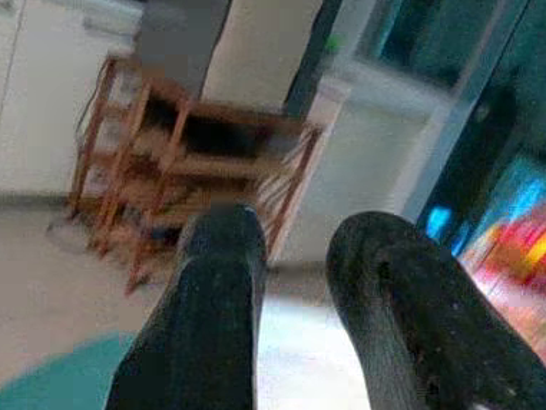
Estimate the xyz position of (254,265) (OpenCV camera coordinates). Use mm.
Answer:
(-3, 9, 84)

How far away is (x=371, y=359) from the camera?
0.086 meters

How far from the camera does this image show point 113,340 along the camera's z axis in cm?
23.9

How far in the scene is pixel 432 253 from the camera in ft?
0.269

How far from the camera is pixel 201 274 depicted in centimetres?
7.4

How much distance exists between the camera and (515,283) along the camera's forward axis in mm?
382

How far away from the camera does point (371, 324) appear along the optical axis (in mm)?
85

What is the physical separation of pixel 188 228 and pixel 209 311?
0.100 ft

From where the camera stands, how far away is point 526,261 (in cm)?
37.4

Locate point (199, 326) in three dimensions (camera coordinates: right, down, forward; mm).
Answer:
(-8, 13, 65)

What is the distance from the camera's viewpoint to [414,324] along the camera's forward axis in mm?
70

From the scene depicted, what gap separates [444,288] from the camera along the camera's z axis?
2.92 inches

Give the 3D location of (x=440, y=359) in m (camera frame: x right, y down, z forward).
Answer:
(0.019, 0.017, 0.065)
